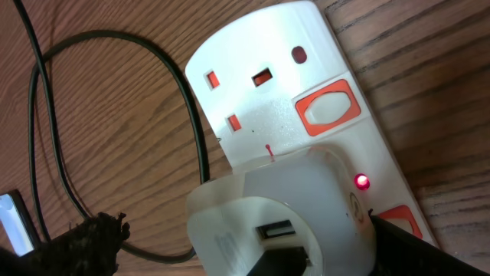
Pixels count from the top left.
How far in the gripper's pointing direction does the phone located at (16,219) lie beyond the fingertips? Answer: 171 mm.
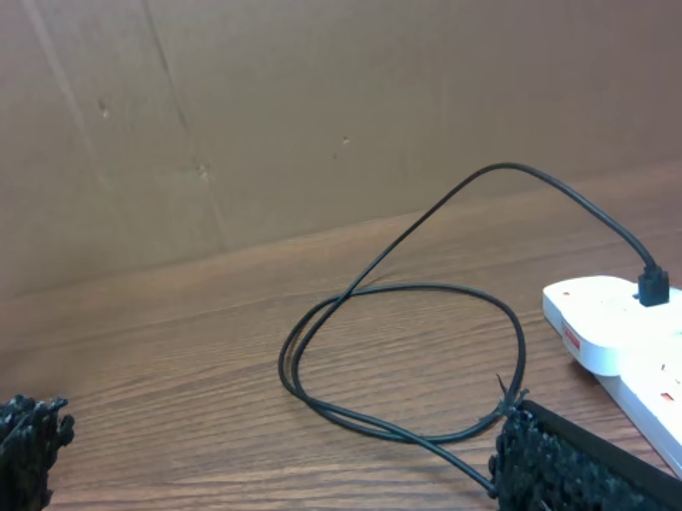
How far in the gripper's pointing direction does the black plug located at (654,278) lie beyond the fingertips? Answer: 162 mm.
